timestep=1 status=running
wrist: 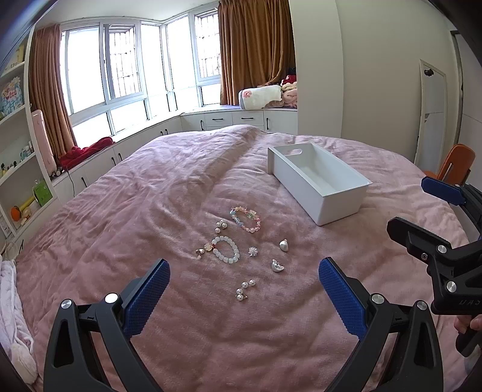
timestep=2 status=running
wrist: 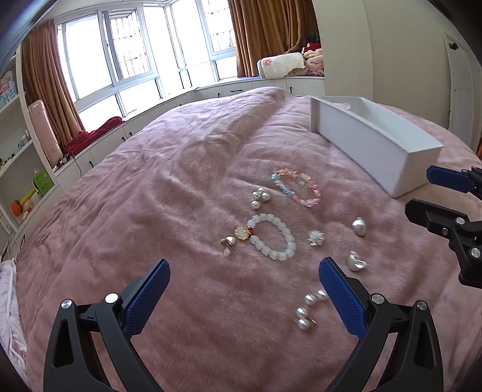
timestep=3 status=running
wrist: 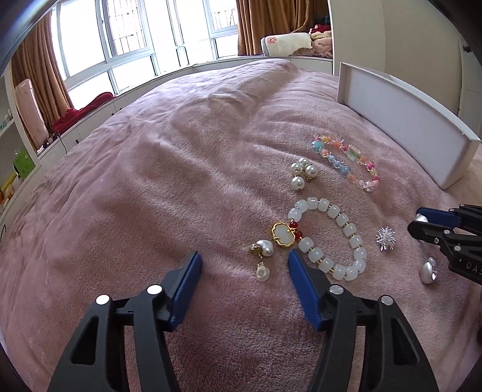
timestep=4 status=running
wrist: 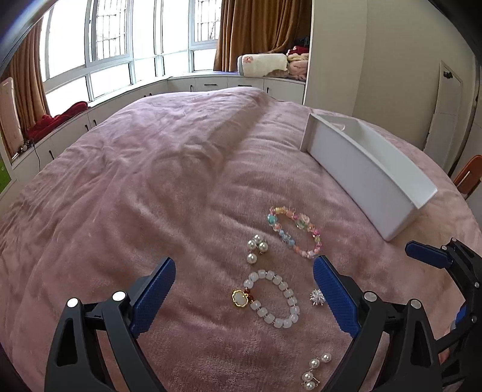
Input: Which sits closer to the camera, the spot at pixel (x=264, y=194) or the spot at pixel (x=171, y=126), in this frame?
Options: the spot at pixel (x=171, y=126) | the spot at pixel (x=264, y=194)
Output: the spot at pixel (x=264, y=194)
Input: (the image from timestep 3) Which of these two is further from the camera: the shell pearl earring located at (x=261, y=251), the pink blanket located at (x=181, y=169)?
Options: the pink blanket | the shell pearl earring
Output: the pink blanket
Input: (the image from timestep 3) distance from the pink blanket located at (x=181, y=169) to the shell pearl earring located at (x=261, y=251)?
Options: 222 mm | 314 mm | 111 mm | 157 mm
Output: 111 mm
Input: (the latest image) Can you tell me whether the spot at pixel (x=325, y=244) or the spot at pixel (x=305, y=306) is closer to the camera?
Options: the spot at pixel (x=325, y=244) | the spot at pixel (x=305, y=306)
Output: the spot at pixel (x=305, y=306)
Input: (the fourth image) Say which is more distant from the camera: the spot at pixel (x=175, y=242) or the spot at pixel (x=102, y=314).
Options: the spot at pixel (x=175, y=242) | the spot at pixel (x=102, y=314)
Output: the spot at pixel (x=175, y=242)
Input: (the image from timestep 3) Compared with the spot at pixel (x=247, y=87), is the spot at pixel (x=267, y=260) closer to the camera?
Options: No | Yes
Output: Yes
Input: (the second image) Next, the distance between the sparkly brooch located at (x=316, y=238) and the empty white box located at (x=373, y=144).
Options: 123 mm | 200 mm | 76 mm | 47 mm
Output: 200 mm
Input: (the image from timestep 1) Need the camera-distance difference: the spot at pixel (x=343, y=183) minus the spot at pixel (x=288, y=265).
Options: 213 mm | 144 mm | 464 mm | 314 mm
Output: 144 mm
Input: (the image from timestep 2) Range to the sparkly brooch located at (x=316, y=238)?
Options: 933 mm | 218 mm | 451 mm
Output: 218 mm
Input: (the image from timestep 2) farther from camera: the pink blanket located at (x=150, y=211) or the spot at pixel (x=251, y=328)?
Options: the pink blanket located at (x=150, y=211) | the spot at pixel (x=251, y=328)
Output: the pink blanket located at (x=150, y=211)
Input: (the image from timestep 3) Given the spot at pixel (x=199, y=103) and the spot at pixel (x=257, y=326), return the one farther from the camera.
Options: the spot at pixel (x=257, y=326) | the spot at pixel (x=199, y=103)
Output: the spot at pixel (x=199, y=103)
